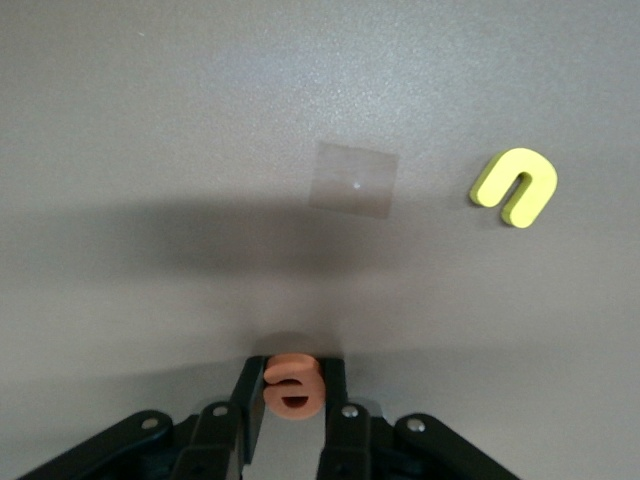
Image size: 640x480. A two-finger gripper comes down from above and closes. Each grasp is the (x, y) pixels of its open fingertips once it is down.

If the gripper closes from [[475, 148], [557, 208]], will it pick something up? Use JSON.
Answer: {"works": true}

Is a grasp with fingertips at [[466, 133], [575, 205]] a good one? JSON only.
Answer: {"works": true}

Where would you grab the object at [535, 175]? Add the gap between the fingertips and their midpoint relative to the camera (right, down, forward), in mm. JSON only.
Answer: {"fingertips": [[460, 150], [561, 217]], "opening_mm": 46, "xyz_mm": [69, -21, 140]}

